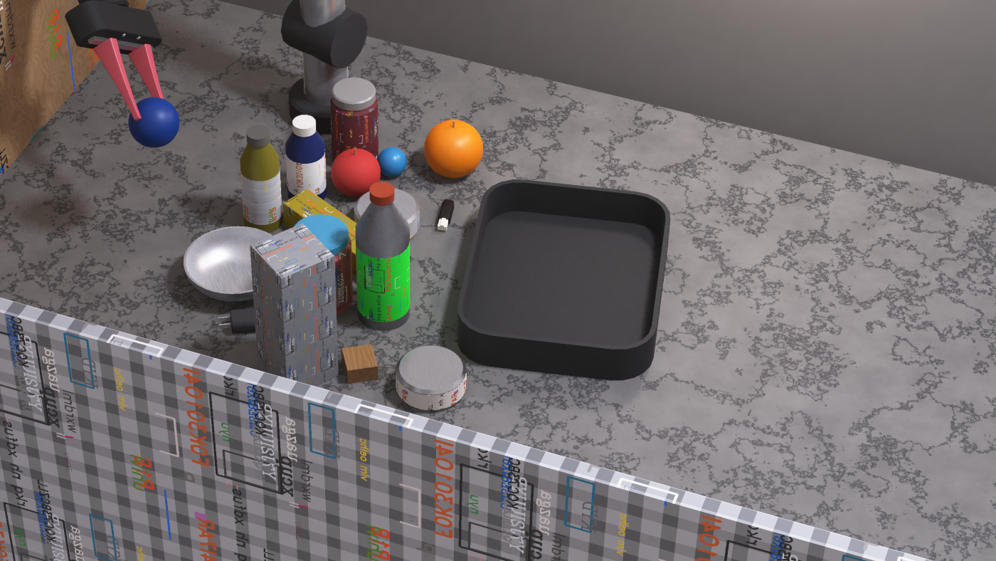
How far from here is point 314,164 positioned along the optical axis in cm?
297.3

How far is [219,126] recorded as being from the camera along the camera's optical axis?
123.57 inches

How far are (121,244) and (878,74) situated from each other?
3.431 feet

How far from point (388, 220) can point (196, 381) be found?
1.654ft

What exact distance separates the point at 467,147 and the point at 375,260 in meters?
0.319

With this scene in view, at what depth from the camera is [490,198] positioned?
9.749 ft

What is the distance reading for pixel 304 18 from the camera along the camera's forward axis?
9.972ft

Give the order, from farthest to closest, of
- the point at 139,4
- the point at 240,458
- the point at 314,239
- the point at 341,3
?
the point at 139,4 > the point at 341,3 > the point at 314,239 > the point at 240,458

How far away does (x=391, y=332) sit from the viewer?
2838mm

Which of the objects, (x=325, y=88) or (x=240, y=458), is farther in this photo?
(x=325, y=88)

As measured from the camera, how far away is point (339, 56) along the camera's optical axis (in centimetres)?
305.2

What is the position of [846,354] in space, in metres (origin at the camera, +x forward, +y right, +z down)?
(2.826, 0.433, 0.092)

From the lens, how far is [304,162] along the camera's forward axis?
2966 mm

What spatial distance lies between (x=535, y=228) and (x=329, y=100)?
0.356 meters

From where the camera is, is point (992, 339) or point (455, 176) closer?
point (992, 339)

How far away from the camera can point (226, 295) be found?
2.830m

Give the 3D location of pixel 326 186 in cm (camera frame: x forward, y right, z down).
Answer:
(304.8, -22.9, -12.6)
